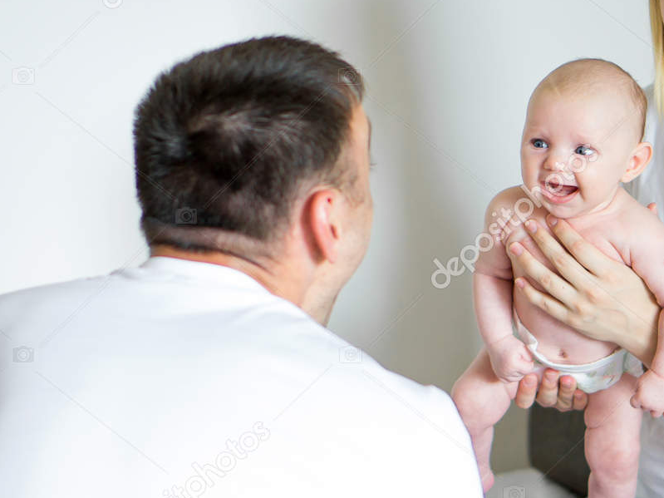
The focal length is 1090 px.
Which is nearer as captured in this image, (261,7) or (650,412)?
(650,412)

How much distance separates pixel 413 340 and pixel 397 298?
11 cm

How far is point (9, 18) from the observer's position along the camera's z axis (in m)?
2.01

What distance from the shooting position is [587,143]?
1.30 m

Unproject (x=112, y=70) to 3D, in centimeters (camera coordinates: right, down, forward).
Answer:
(-40, -33, 209)

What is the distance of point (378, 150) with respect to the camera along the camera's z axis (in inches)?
88.8

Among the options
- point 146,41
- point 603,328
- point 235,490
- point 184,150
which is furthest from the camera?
point 146,41

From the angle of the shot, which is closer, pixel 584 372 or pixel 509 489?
pixel 584 372

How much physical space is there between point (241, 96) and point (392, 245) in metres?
1.35

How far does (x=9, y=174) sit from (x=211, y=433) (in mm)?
1335

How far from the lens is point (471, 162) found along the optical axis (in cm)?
235

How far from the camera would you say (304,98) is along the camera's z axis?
100 centimetres

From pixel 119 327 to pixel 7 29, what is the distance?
1245 millimetres

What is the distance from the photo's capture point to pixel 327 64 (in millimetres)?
1034

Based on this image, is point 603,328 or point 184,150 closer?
point 184,150

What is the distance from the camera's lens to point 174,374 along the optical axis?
882 millimetres

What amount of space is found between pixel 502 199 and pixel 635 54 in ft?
3.85

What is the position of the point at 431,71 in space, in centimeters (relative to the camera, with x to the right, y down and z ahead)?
(21, -37, 227)

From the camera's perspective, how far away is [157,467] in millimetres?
850

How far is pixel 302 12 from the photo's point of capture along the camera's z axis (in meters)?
2.17

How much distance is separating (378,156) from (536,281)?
0.93 metres

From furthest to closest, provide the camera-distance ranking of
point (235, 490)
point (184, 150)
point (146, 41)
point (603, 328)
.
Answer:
point (146, 41)
point (603, 328)
point (184, 150)
point (235, 490)

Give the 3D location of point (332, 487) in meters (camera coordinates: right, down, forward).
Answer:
(0.00, 0.19, 0.86)
